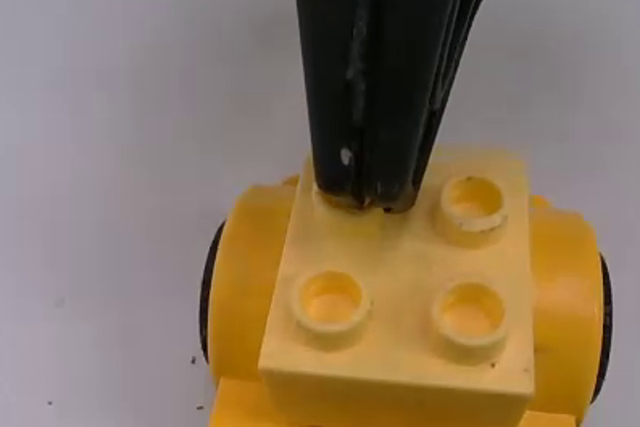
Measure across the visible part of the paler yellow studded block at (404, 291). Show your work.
Physical size ≈ 3.0 cm
Endpoints: (276, 283), (532, 299)
Apparent size = √((532 − 276)² + (299 − 283)²) = 256 px
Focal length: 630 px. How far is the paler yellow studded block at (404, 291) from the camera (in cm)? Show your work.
Distance = focal length × physical size / apparent size = 630 × 3.0 / 256 = 7.4 cm
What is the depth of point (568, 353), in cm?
8.3
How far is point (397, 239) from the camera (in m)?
0.078
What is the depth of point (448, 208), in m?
0.077
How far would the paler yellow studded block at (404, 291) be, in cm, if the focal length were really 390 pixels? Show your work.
Distance = focal length × physical size / apparent size = 390 × 3.0 / 256 = 4.6 cm
